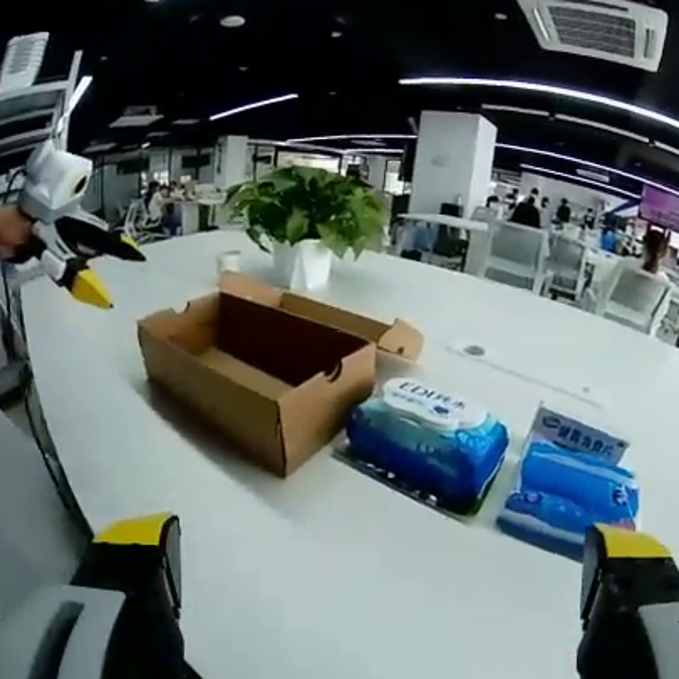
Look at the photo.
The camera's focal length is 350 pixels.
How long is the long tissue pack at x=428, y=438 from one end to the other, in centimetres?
14.7 centimetres

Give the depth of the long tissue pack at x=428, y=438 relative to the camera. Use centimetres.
31.3 centimetres

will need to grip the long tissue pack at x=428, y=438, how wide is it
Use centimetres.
9.9 centimetres

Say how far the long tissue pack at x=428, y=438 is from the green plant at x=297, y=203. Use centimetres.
61.2 centimetres

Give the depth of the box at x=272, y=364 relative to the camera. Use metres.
0.487 metres

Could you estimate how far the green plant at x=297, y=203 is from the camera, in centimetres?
70.2 centimetres

